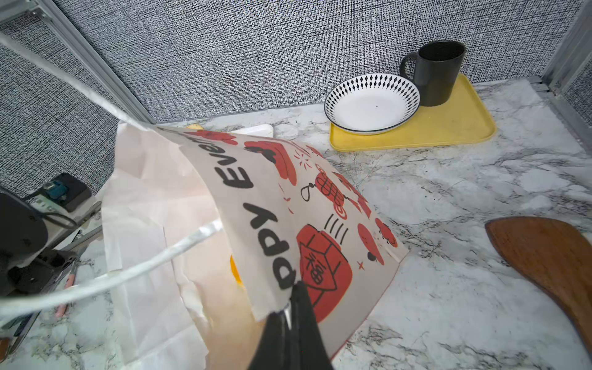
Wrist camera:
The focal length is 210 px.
Quick check: how far is point (528, 11) from point (502, 310) (cm)? A rough figure will do. Don't use digits. Fifty-three centimetres
Quick check: how far is point (202, 84) from point (521, 189) (cm)? A rough figure will do. Don't use digits. Eighty-one centimetres
Quick check: how far is point (321, 295) from point (450, 275) (cm)? A rough figure will do. Don't use digits. Twenty-eight centimetres
distance from camera to point (521, 189) (cm)? A rough figure will do. Don't use digits. Thirty-three centimetres
